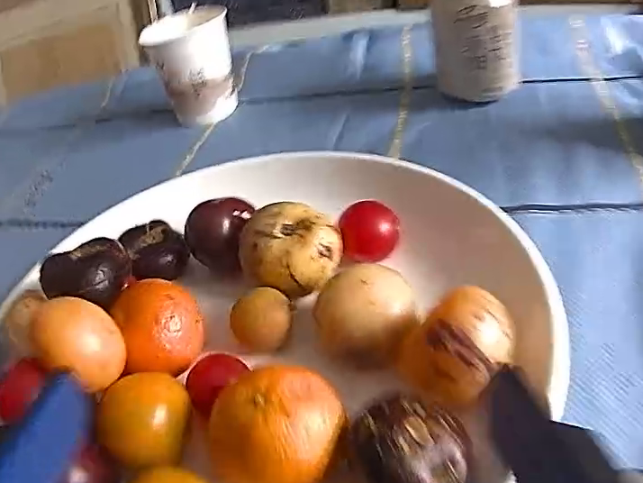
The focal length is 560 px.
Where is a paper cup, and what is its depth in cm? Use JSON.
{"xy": [185, 45], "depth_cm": 41.4}
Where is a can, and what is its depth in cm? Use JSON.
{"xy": [475, 8], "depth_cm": 34.3}
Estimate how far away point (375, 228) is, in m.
0.253
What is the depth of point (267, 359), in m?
0.238
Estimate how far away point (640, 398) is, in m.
0.181
